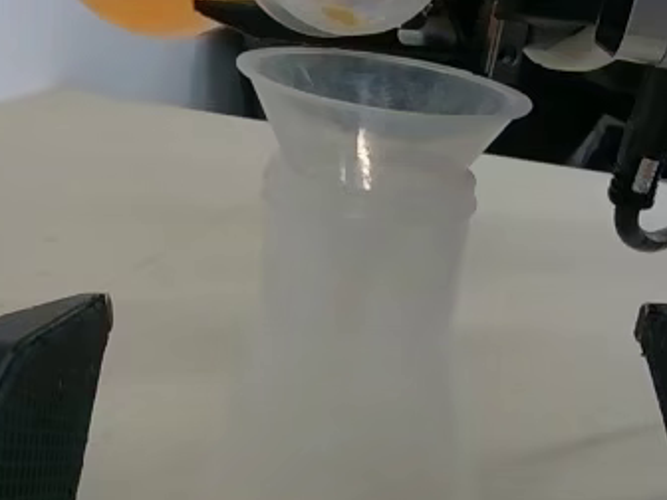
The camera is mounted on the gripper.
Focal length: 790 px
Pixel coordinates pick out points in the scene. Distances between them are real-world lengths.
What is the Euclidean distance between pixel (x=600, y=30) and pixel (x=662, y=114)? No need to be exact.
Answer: ~31 millimetres.
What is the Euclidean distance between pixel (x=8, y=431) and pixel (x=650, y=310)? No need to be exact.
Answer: ~80 millimetres.
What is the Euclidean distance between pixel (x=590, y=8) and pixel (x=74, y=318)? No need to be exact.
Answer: ~152 millimetres.
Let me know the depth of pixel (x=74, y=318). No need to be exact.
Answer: ~87 millimetres.
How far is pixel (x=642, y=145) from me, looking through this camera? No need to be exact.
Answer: ~211 millimetres.
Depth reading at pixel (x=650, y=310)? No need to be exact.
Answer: ~104 millimetres.
